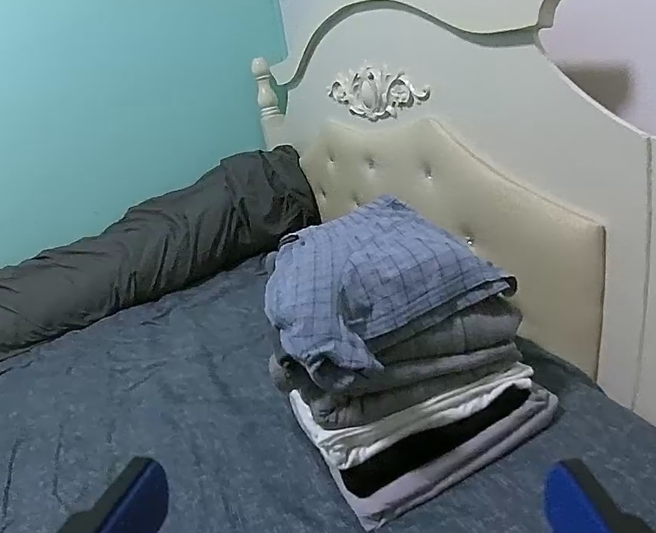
Q1. How far into the scene is point (252, 96), counting from the camera? Use a full sentence.
A1. The depth of point (252, 96) is 1.51 meters.

Q2. Is point (125, 217) out past 3 meters from the camera?
A2. no

Q3. How far is point (143, 125) beyond point (548, 458) as seen from the camera? Use a full sentence.
A3. Behind point (548, 458), at a greater camera distance, sits point (143, 125), by 0.95 meters.

Q4. Estimate the camera's range to point (180, 383). Use a full sentence.
A4. In camera coordinates, point (180, 383) has a depth of 0.83 meters.

Q5. Please tell me whether point (186, 218) or point (254, 306) is farther from the camera. Use a full sentence.
A5. When point (186, 218) and point (254, 306) are compared by camera distance, the farther is point (186, 218).

